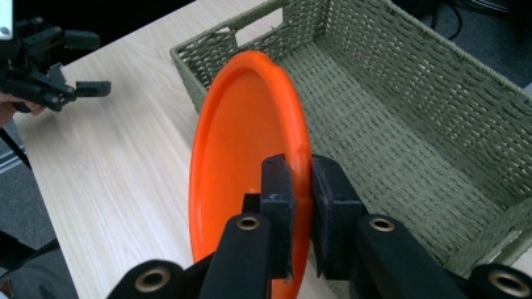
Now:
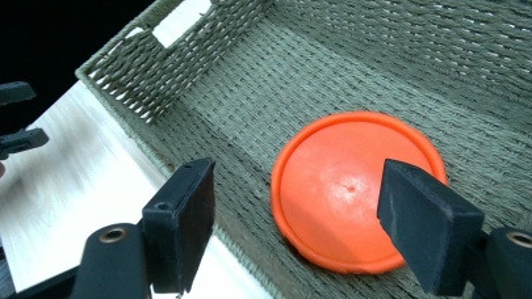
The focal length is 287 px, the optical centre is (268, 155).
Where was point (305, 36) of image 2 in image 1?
[344, 69]
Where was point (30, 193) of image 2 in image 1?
[66, 132]
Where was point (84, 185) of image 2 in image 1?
[125, 140]
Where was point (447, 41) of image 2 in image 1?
[450, 114]
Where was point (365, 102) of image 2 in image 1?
[382, 138]
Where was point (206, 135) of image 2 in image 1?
hidden
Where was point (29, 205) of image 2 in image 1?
[64, 143]
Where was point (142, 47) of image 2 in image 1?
[223, 43]
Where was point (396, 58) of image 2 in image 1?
[409, 111]
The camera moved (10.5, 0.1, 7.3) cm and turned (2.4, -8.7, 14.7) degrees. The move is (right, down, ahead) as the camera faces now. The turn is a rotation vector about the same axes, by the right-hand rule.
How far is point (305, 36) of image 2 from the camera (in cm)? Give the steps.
Match in image 1: (344, 69)
Lens distortion: small
Corrected for the turn = (344, 69) rotated by (-2.4, 8.7, -14.7) degrees = (367, 56)
Shift in x = 367 - 305 = 62 px
Pixels from centre = 367 - 268 = 99 px
Depth = (focal length × move right - pixels from centre × move ahead) / shift = (287 × 10.5 - 99 × 7.3) / 62 = (3013.5 - 722.7) / 62 = 2290.8 / 62 = 36.9 cm
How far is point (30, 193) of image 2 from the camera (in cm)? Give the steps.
Match in image 1: (66, 132)
Lens distortion: small
Corrected for the turn = (66, 132) rotated by (-2.4, 8.7, -14.7) degrees = (127, 188)
Shift in x = 127 - 30 = 97 px
Pixels from centre = 127 - 268 = -141 px
Depth = (focal length × move right - pixels from centre × move ahead) / shift = (287 × 10.5 - (-141) × 7.3) / 97 = (3013.5 - (-1029.3)) / 97 = 4042.8 / 97 = 41.7 cm
